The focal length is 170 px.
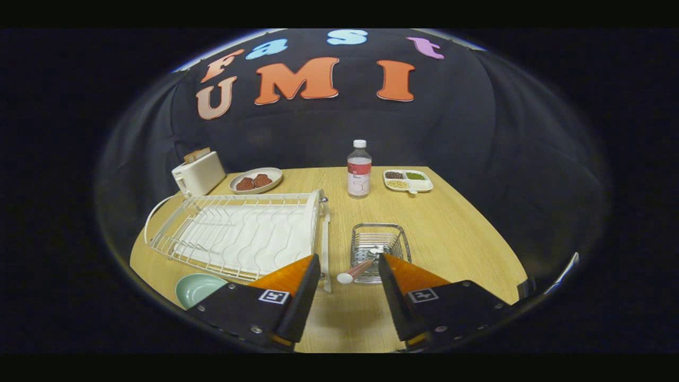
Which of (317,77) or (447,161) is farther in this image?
(447,161)

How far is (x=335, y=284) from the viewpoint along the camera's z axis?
24.1 cm

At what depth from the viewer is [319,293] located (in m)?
0.223

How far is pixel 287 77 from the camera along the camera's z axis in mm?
493

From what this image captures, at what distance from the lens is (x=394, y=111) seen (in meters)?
0.604

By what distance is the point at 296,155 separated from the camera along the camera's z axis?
0.716 metres

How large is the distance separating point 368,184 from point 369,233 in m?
0.170

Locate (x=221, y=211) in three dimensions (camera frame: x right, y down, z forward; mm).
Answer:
(-357, 59, 399)

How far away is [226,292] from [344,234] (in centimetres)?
30.1

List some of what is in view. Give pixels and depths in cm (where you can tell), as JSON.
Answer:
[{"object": "plate", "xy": [197, 287]}, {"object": "spoon", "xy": [356, 271]}, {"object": "dish rack", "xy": [241, 236], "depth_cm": 32.5}, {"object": "basket", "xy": [379, 249]}]

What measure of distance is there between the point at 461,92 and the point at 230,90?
1.061 meters

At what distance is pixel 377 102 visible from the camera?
0.581m

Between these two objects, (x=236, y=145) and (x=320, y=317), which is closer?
(x=320, y=317)

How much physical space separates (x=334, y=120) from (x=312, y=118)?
0.300ft

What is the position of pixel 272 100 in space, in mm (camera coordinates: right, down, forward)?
(-297, -446, 554)

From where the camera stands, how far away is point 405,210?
16.69 inches

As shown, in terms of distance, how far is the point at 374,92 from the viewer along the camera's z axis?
0.555m

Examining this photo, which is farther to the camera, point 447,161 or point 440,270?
point 447,161
